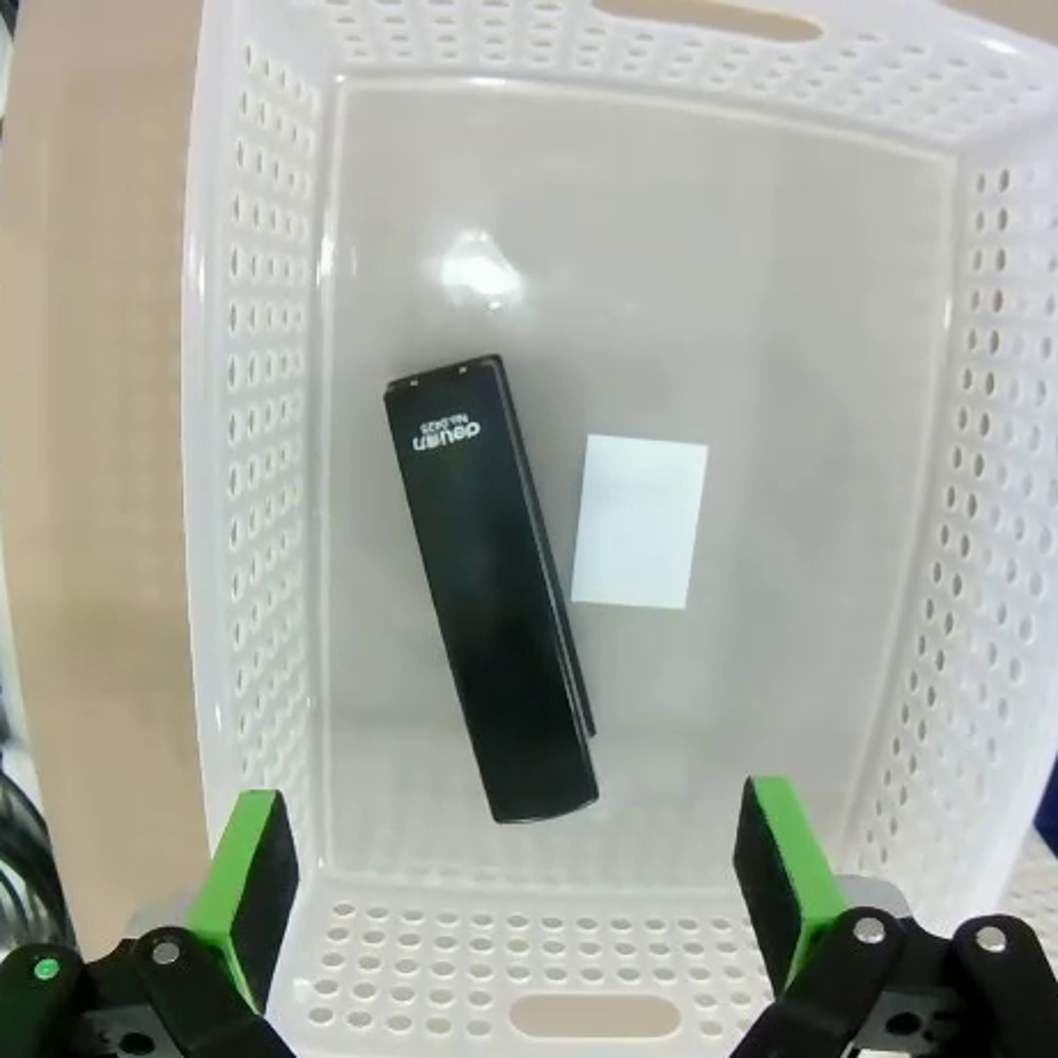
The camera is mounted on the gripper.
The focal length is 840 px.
If you measured straight from the basket at pixel (262, 460) to the stapler at pixel (492, 616) with a ruler, what would you get?
0.068 m
How much is the width of the stapler at pixel (492, 616)?
0.030 m
Tell me the actual length of the stapler at pixel (492, 616).
0.116 m
How far is the stapler at pixel (492, 616) from where the picture was taken?
0.199 m
